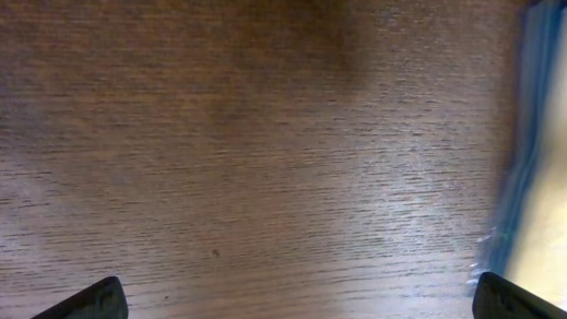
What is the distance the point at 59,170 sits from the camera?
0.120 m

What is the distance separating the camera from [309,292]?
163 mm

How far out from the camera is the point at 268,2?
0.319 ft

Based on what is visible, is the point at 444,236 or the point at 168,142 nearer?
the point at 168,142

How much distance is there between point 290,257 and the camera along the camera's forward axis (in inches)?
5.88

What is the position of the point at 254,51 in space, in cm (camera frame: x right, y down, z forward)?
(-0.8, -3.1, 10.4)

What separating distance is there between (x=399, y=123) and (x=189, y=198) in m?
0.079

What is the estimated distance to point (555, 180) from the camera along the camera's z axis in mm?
138

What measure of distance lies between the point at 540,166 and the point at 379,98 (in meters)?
0.076

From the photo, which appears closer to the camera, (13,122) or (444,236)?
(13,122)

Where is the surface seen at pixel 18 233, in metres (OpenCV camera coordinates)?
(-0.097, 0.027, 0.133)

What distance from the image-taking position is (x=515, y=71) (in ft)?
0.367

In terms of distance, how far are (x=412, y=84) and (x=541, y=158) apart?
0.066m

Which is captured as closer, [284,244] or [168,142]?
[168,142]

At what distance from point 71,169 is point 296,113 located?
77 millimetres

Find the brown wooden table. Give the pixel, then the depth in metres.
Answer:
(225,157), 0.122 metres

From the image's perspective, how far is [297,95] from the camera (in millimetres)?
112

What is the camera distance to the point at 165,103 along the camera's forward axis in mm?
111
